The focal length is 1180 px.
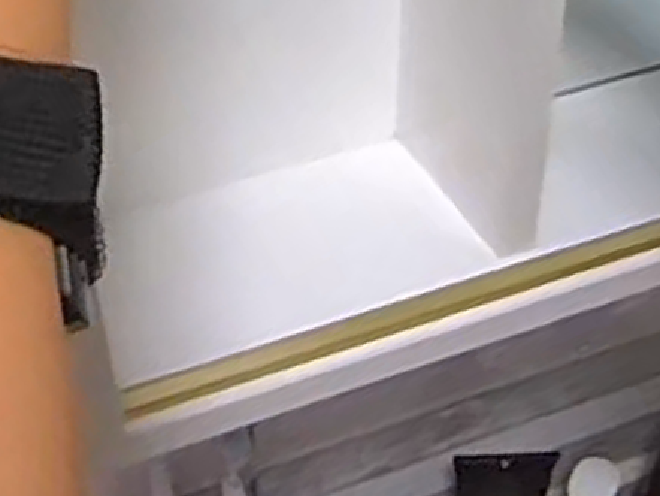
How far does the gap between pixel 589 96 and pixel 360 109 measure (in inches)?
4.76

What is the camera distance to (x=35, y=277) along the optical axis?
17.5 centimetres

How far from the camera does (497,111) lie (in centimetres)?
45.5

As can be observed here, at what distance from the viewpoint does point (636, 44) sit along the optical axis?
580 mm

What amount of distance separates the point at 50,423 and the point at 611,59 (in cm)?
45.3

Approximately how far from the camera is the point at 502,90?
0.451 metres

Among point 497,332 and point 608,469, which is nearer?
point 497,332

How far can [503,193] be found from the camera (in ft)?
1.509

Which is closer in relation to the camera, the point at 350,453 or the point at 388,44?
the point at 388,44

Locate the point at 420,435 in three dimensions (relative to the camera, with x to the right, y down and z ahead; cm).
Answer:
(5.4, 11.3, 71.5)

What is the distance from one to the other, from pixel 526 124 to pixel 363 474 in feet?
1.081

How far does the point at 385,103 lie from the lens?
0.501 metres

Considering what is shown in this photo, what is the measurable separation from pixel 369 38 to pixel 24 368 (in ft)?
1.120

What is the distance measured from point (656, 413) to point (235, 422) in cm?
40.6

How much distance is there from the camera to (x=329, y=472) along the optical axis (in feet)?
2.297

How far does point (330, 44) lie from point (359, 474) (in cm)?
31.9

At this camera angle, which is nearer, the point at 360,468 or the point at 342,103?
the point at 342,103

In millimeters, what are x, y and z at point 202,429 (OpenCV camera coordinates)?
(-45, 63, 414)

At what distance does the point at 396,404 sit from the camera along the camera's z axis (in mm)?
695

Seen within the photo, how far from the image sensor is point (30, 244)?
17.6cm

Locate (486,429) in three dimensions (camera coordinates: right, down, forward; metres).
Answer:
(0.096, 0.112, 0.734)
